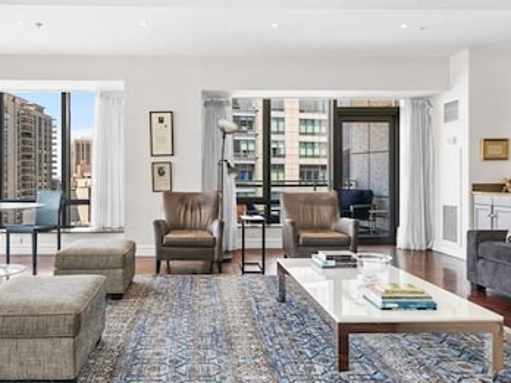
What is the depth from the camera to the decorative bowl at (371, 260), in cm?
346.3
